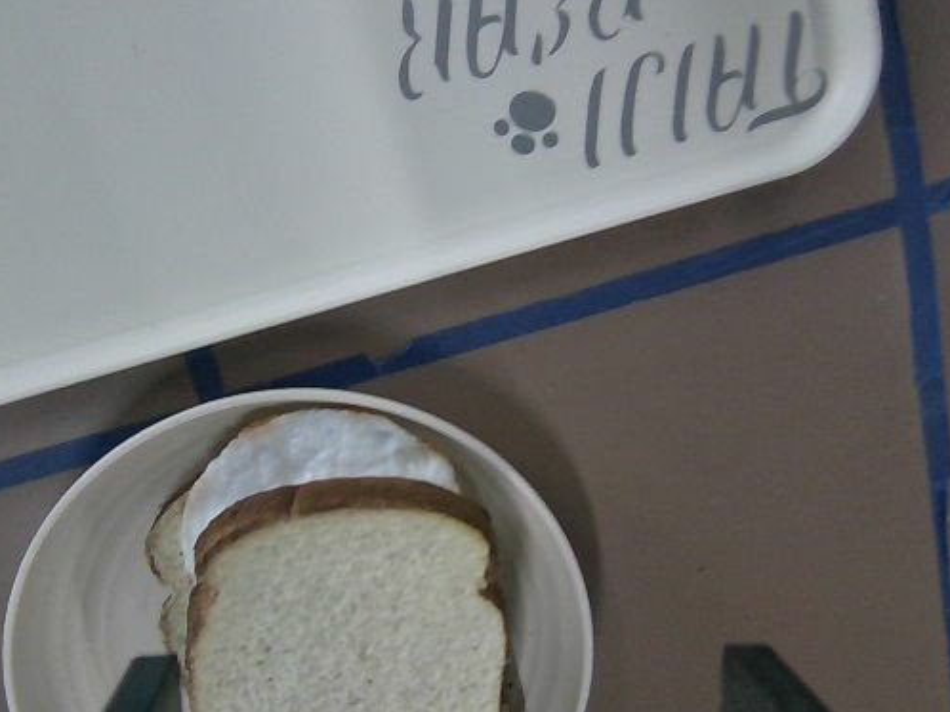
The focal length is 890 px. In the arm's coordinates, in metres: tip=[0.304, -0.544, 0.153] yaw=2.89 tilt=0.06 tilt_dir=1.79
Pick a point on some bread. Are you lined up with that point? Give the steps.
Bread: at (348, 649)
Where the gripper would land: (410, 488)
Error right in the image ≈ -0.021 m
Error up in the image ≈ -0.056 m
Image right, in the arm's axes = (cos(yaw), sin(yaw)) = (cos(2.89), sin(2.89)) = (-0.969, 0.249)
Image up, in the arm's axes = (-sin(yaw), cos(yaw)) = (-0.249, -0.969)
Move = error right · image right + error up · image up = -0.021 · (-0.969, 0.249) + (-0.056) · (-0.249, -0.969) = (0.034, 0.049) m
New position = tip + move = (0.304, -0.544) + (0.034, 0.049) = (0.338, -0.495) m
Distance to move = √(0.034² + 0.049²) = 0.060 m
Lined up (within 0.02 m)? 0.060 ≥ 0.02, so no
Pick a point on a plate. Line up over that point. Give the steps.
Plate: at (84, 602)
Where the gripper would land: (410, 488)
Error right in the image ≈ -0.113 m
Error up in the image ≈ -0.053 m
Image right, in the arm's axes = (cos(yaw), sin(yaw)) = (cos(2.89), sin(2.89)) = (-0.969, 0.249)
Image up, in the arm's axes = (-sin(yaw), cos(yaw)) = (-0.249, -0.969)
Move = error right · image right + error up · image up = -0.113 · (-0.969, 0.249) + (-0.053) · (-0.249, -0.969) = (0.123, 0.023) m
New position = tip + move = (0.304, -0.544) + (0.123, 0.023) = (0.427, -0.521) m
Distance to move = √(0.123² + 0.023²) = 0.125 m
Lined up already (within 0.02 m)? 0.125 ≥ 0.02, so no
